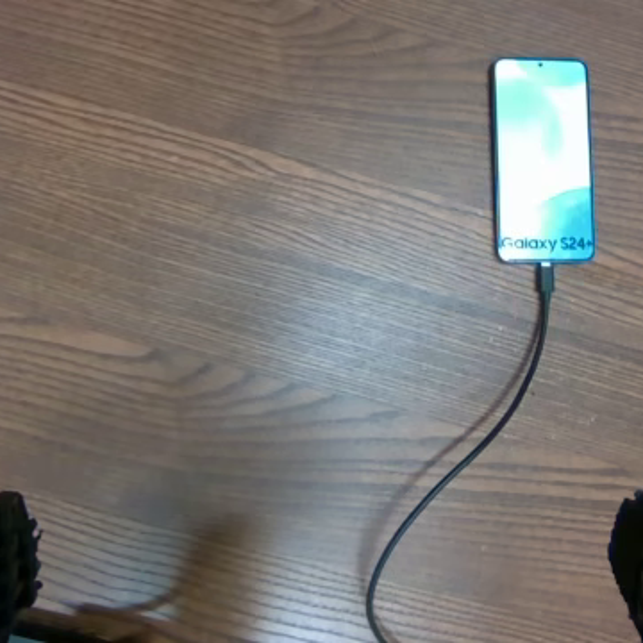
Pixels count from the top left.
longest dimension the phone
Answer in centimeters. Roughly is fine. 15 cm.
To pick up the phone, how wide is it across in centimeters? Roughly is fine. 7 cm.
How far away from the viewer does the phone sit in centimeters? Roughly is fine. 44 cm.
